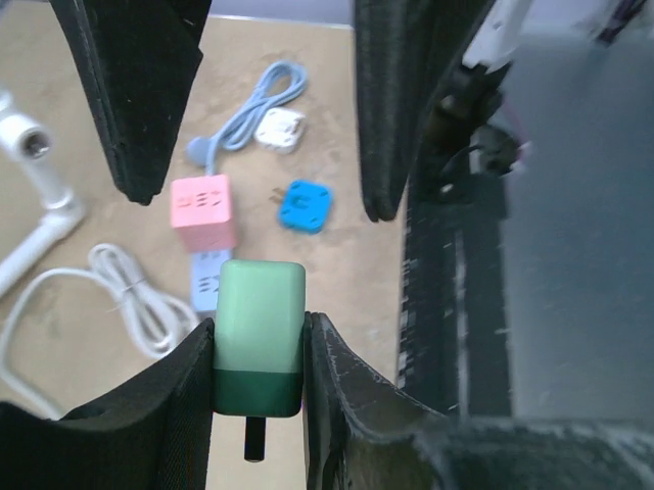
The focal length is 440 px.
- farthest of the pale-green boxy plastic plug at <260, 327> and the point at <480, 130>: the point at <480, 130>
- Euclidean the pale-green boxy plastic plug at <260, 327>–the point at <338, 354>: 2.9 centimeters
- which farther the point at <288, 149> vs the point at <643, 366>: the point at <288, 149>
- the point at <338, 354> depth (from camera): 10.3 centimeters
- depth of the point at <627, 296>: 50.9 centimeters
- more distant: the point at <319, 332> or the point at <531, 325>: the point at <531, 325>
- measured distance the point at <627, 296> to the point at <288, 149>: 43.4 centimeters
